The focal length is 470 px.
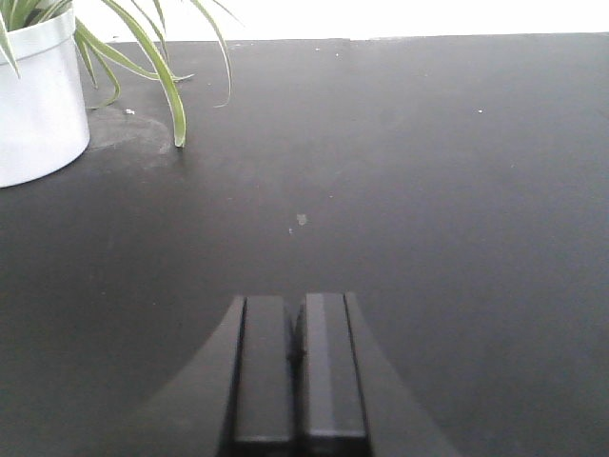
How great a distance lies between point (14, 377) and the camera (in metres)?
0.26

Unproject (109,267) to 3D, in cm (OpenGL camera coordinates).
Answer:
(-12.8, -3.9, -32.6)

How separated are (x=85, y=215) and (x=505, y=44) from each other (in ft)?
2.03

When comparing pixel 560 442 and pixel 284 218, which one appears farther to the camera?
pixel 284 218

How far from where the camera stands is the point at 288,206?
0.38 meters

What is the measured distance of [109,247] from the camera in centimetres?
34.4

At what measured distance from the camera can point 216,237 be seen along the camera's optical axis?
0.35 m

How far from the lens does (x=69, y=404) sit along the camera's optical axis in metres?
0.24

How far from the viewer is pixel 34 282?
1.034 feet

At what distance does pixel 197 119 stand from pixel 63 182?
160mm

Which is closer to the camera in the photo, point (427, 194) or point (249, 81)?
point (427, 194)

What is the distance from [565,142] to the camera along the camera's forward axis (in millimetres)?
447

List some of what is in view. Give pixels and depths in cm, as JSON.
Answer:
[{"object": "white pot", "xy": [33, 100], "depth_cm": 39.0}]

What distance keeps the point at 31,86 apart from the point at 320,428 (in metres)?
0.40

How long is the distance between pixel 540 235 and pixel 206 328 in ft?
0.79

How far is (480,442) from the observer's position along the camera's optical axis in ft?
0.72

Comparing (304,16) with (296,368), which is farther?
(304,16)

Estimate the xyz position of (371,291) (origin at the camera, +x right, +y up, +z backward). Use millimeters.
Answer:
(49, -52, -300)
